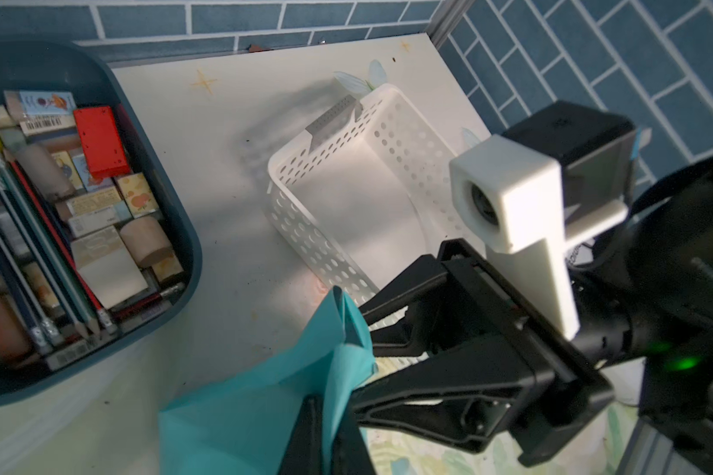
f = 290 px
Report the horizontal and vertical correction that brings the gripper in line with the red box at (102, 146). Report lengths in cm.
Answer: Left by 19.5 centimetres; up by 3.8 centimetres.
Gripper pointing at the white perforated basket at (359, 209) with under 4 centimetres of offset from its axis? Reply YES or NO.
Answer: NO.
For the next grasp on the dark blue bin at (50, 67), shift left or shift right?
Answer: Left.
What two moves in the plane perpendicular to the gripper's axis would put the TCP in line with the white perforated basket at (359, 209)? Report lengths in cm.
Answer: Right by 4.4 centimetres; down by 5.5 centimetres.
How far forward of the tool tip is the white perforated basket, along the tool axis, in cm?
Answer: 28.6 centimetres.
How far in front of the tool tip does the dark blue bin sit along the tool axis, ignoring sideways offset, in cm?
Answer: 22.0 centimetres.
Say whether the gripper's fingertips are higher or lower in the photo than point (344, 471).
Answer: Higher.
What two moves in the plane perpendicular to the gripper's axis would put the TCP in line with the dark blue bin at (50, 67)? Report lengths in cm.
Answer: Left by 23.4 centimetres; up by 9.6 centimetres.
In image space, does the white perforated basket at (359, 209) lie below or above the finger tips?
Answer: Above.
